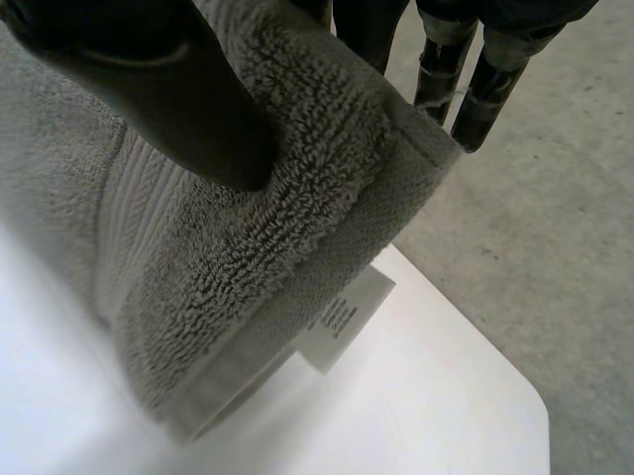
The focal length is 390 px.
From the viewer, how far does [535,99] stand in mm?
566

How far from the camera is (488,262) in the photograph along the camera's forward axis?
0.64m

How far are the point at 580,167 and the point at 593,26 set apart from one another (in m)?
0.19

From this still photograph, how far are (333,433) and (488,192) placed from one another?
0.46 m

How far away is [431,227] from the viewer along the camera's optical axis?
0.68 m

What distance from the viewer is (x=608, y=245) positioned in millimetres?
553

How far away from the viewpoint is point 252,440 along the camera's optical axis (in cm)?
28.5

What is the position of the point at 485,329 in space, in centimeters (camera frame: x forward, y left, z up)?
(66.2, -29.4, -16.2)

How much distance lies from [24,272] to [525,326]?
0.67 m

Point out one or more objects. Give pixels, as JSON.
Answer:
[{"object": "towel", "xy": [249, 228]}, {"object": "white care label", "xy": [342, 319]}]

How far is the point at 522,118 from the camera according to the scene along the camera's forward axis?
22.76 inches

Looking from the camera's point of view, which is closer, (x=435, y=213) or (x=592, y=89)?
(x=592, y=89)

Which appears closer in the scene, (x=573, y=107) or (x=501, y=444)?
(x=501, y=444)

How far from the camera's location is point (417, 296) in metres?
0.62

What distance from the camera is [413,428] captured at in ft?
1.28

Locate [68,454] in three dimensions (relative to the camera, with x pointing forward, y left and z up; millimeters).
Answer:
(215, 136, -123)

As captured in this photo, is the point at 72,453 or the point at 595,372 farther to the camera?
the point at 595,372

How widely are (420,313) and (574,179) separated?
0.966 ft
